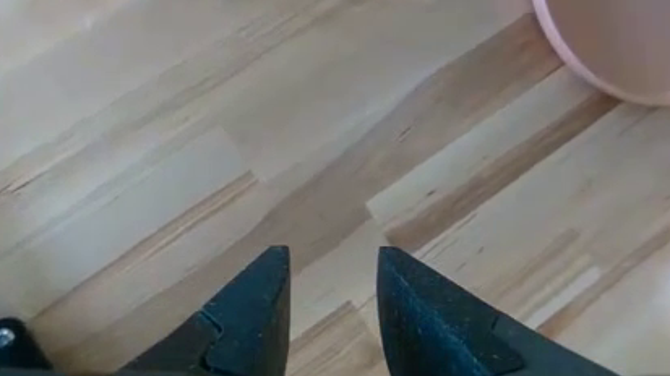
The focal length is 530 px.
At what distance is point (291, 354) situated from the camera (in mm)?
317

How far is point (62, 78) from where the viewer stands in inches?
11.39

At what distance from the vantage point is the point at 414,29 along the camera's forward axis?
343 millimetres

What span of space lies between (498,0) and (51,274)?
1.081 ft

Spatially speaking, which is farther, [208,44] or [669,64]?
[669,64]

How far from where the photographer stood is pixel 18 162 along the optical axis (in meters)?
0.282

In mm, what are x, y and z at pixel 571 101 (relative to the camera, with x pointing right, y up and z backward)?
(160, 59, -369)

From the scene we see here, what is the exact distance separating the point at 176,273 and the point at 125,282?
29 mm

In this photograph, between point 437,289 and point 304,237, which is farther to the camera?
point 304,237

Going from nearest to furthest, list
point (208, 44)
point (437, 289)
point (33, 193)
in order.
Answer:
1. point (437, 289)
2. point (33, 193)
3. point (208, 44)

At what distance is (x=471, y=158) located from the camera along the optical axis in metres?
0.350

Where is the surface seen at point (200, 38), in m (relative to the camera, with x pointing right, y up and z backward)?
(-0.082, 0.091, -0.310)

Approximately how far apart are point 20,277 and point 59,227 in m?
0.035

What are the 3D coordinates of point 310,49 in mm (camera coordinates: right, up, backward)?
(-16, 86, -326)

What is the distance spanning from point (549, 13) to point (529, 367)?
340 millimetres

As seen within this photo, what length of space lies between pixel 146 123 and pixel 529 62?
0.830 feet

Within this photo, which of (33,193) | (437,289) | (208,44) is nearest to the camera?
(437,289)

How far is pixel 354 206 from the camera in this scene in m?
0.329

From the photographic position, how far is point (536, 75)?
36.3 cm

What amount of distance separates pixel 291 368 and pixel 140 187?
0.141 m

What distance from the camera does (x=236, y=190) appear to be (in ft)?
1.023

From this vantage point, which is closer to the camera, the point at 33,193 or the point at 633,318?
the point at 33,193

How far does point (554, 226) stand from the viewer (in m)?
0.362
